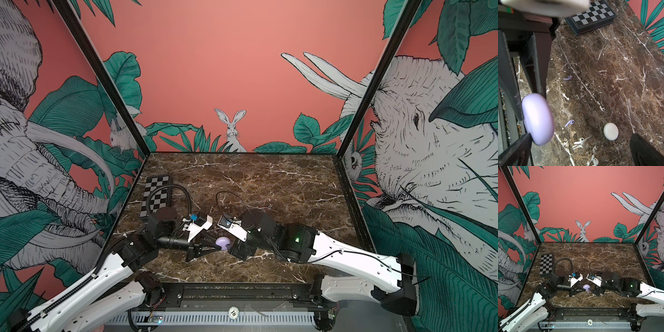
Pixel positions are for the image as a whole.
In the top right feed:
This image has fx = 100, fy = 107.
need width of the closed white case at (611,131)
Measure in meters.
Roughly 0.051 m.

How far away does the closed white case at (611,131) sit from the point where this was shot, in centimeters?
Roughly 32.4 cm.

